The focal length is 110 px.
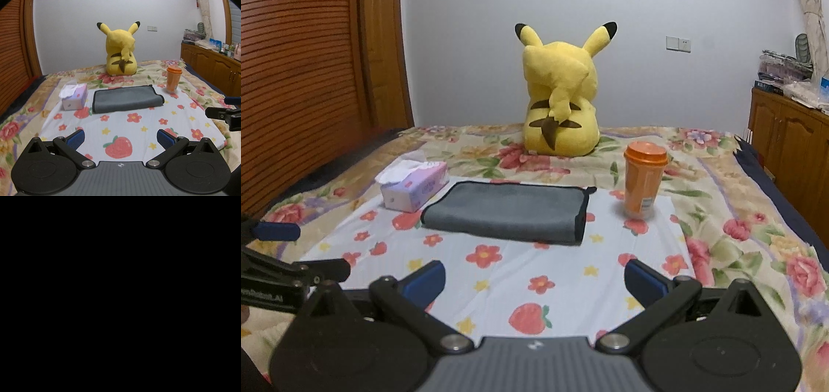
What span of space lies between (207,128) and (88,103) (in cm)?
51.7

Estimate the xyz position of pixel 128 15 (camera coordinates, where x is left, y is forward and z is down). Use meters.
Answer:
(-0.111, 1.331, -1.358)

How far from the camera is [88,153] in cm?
28.4

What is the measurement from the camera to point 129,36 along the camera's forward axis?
0.679m

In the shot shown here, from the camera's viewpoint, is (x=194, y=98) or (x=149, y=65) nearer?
(x=194, y=98)

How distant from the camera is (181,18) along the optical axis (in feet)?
4.412

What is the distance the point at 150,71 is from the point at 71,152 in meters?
0.912

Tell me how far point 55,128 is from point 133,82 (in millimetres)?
525

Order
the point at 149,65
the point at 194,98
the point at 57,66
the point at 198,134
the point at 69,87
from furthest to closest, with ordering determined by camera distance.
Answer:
the point at 57,66 > the point at 149,65 > the point at 194,98 > the point at 69,87 > the point at 198,134

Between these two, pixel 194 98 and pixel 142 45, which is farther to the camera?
pixel 142 45

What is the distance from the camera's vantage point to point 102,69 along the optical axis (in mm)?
947

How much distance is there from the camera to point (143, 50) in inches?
66.19

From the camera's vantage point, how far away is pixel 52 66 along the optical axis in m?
1.587

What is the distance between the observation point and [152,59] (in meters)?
1.789

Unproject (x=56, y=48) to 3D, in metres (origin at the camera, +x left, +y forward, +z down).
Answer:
(1.062, 1.430, -0.915)

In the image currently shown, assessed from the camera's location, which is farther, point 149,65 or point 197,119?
point 149,65

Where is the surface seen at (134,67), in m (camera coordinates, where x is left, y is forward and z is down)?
(-0.094, 0.802, -0.274)

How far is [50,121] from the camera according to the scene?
389mm

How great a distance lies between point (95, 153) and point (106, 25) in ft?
5.688

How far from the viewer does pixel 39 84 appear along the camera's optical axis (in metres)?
0.695

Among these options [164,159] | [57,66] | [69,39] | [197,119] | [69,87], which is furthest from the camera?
[57,66]

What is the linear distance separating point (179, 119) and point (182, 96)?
20.9 cm

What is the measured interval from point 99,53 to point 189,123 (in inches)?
64.56
